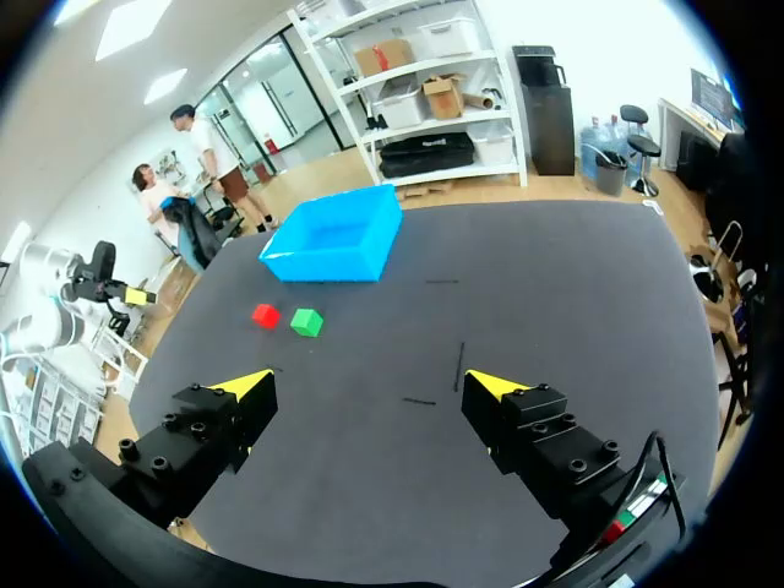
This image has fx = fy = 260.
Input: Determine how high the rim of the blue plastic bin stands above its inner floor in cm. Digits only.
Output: 7.1
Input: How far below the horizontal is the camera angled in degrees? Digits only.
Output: 47
